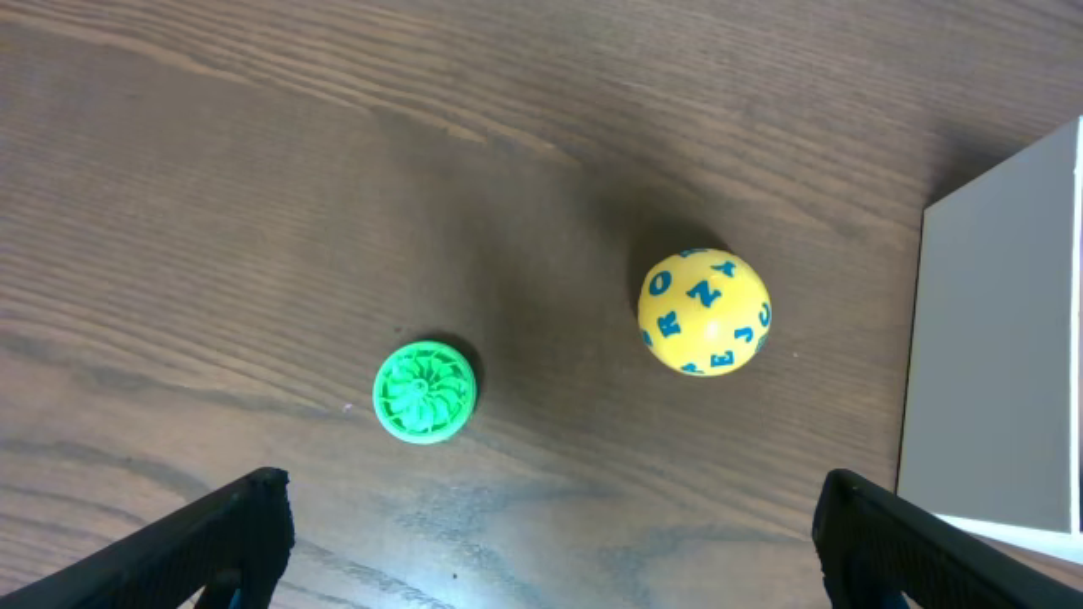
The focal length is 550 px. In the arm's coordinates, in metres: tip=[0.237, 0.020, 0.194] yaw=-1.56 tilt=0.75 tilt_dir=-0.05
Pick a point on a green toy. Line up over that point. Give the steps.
Green toy: pixel (427, 386)
Where the gripper would land: (521, 480)
Error right in the picture ≈ -0.049 m
Error up in the picture ≈ 0.045 m
Picture right, in the arm's axes = (cos(yaw), sin(yaw)) = (cos(-1.56), sin(-1.56)) = (0.011, -1.000)
Picture up, in the arm's axes = (-sin(yaw), cos(yaw)) = (1.000, 0.011)
Move = error right × picture right + error up × picture up = -0.049 × (0.011, -1.000) + 0.045 × (1.000, 0.011) = (0.044, 0.049) m
New position = tip + move = (0.237, 0.020) + (0.044, 0.049) = (0.281, 0.069) m
Distance to move = √(0.044² + 0.049²) = 0.066 m
Lined up before moving (within 0.02 m)? 0.066 ≥ 0.02, so no
